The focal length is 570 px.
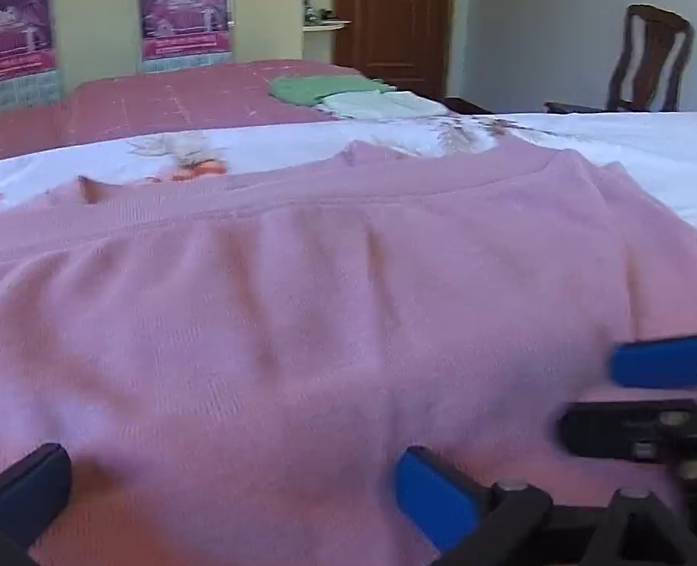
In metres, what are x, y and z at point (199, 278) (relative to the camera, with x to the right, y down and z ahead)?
(-0.051, -0.002, 0.192)

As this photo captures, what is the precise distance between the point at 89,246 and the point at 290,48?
2399 millimetres

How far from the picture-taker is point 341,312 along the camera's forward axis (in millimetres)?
184

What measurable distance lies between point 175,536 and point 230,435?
30mm

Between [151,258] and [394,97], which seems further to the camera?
[394,97]

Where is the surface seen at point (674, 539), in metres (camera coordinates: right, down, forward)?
(0.057, 0.040, 0.076)

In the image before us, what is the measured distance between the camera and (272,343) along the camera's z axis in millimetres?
168

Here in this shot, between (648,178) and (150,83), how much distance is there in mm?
1509

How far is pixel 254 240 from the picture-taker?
21.7 cm

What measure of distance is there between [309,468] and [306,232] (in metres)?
0.109

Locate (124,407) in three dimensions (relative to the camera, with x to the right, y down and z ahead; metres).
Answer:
(-0.060, 0.034, 0.142)

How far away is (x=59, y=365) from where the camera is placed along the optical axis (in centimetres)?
15.4

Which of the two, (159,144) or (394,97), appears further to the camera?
(394,97)

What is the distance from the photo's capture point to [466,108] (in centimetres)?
331.2

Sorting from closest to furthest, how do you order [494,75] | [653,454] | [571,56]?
1. [653,454]
2. [571,56]
3. [494,75]

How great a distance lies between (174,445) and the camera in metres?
0.134

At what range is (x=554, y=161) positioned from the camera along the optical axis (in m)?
0.343

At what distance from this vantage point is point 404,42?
3.071 metres

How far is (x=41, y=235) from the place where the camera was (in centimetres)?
23.4

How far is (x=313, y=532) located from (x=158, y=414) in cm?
5.2

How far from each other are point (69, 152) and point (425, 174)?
22.9 centimetres

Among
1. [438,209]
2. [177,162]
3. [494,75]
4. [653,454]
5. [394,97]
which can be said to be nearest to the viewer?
[653,454]
